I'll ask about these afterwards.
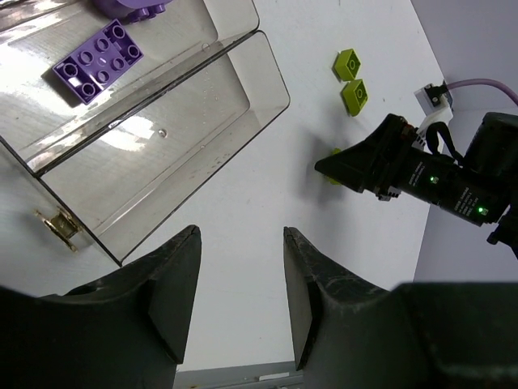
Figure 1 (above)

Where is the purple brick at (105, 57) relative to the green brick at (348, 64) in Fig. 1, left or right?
Left.
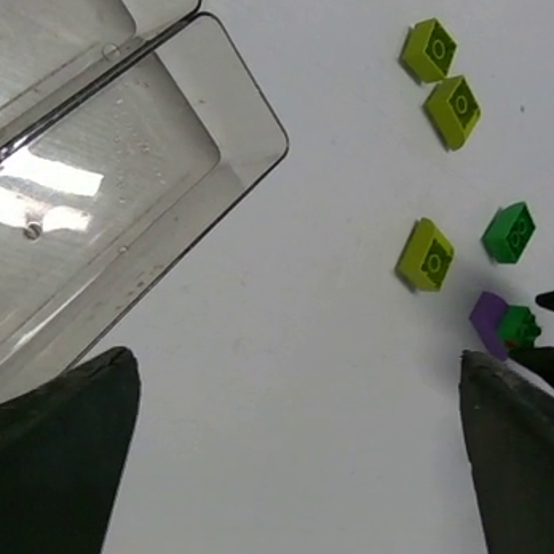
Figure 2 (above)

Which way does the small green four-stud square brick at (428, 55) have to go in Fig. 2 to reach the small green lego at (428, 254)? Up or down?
Down.
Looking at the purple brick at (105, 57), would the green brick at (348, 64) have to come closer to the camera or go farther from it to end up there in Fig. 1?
Closer.
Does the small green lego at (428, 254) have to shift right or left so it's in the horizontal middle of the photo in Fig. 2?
Left.
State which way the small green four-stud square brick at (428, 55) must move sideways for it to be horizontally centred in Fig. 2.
Left.
